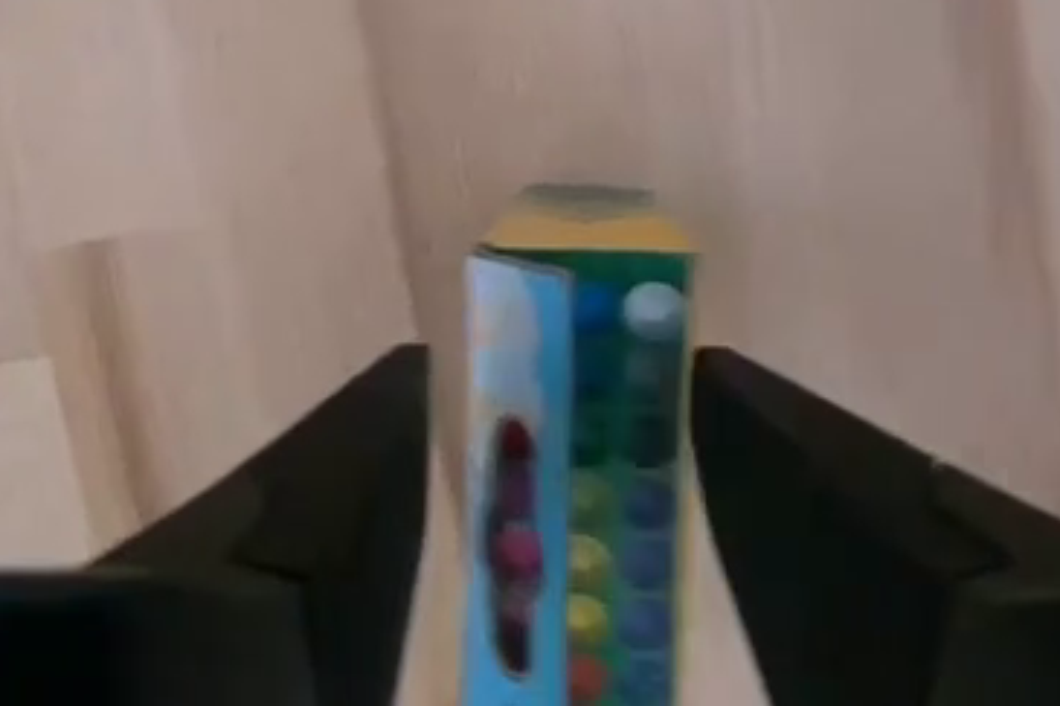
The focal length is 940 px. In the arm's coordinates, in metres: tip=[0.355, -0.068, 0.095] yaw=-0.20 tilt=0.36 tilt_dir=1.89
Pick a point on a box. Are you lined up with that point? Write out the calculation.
Box: pixel (579, 265)
Where the gripper would land: (570, 390)
Gap right in the picture ~ 0.001 m
Gap up in the picture ~ 0.015 m
Picture right, in the arm's axes = (cos(yaw), sin(yaw)) = (cos(-0.20), sin(-0.20)) = (0.980, -0.199)
Picture up, in the arm's axes = (-sin(yaw), cos(yaw)) = (0.199, 0.980)
Move = gap right * picture right + gap up * picture up = 0.001 * (0.980, -0.199) + 0.015 * (0.199, 0.980) = (0.004, 0.015) m
Target = tip + move = (0.355, -0.068) + (0.004, 0.015) = (0.359, -0.053) m
Length of the move = sqrt(0.004**2 + 0.015**2) = 0.016 m
Lined up (within 0.02 m)? 0.016 < 0.02, so yes
